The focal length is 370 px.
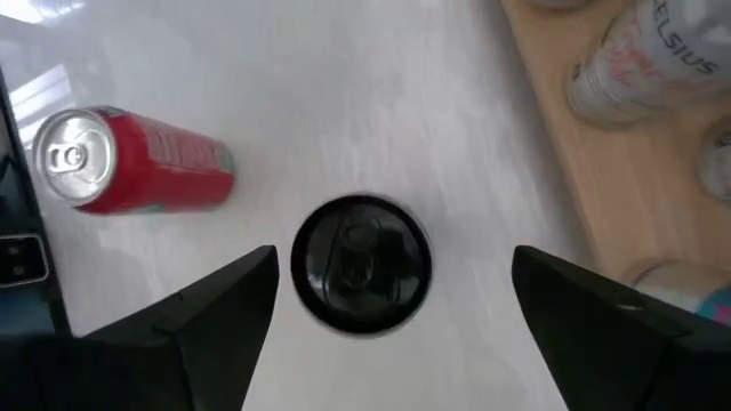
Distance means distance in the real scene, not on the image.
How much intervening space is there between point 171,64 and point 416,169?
235 millimetres

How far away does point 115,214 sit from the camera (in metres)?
0.214

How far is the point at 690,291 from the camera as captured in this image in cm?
17.7

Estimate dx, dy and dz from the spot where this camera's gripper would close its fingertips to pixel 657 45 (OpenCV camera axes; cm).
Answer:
(10.5, -8.2, 3.5)

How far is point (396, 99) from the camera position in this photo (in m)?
0.293

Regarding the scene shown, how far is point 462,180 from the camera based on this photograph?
0.285 meters

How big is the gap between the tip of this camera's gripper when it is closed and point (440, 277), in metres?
0.188

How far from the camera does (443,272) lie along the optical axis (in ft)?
0.940

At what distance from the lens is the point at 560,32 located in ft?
0.750

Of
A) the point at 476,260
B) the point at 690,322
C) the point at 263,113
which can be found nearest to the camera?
the point at 690,322

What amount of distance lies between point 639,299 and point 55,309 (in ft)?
1.446

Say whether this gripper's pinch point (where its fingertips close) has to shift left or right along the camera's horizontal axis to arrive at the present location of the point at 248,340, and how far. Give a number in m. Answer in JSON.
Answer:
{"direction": "left", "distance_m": 0.037}

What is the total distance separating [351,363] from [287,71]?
24.5 centimetres

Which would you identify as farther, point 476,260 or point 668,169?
point 476,260

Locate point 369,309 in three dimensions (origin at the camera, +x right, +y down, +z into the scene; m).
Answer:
(0.002, 0.037, 0.131)

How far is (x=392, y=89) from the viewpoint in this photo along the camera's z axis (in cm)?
29.4

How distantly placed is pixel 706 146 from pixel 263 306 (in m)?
0.261

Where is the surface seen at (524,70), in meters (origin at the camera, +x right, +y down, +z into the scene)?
(0.121, -0.102, 0.277)

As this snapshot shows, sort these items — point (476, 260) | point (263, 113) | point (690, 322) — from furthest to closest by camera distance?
point (263, 113) > point (476, 260) > point (690, 322)

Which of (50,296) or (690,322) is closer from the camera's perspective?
(690,322)

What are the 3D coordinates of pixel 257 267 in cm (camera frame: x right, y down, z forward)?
(-2.5, 1.5, 8.8)

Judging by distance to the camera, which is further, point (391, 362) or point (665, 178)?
point (391, 362)

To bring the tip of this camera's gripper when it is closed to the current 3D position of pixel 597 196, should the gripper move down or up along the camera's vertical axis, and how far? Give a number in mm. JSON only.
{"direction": "up", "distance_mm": 24}

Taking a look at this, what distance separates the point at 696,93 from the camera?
0.158 metres

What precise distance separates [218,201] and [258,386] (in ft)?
0.522

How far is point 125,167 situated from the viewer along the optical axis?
0.200 m

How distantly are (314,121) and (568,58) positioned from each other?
18.5 centimetres
